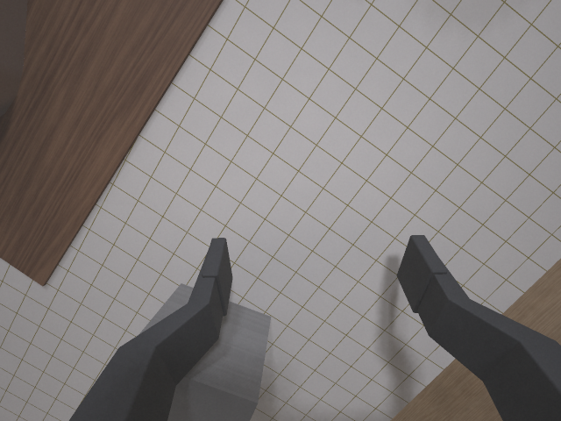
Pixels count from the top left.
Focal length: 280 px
Depth order question: does pixel x=59, y=308 come after the cube at x=223, y=367 going away from the camera? Return a boolean.
true

From where this photo was taken, how far away is pixel x=115, y=151? Reply in plain English.
4.8 inches or so.

What's the range from the camera to pixel x=536, y=288? Reply in plain English.
Depth: 39.2 inches.

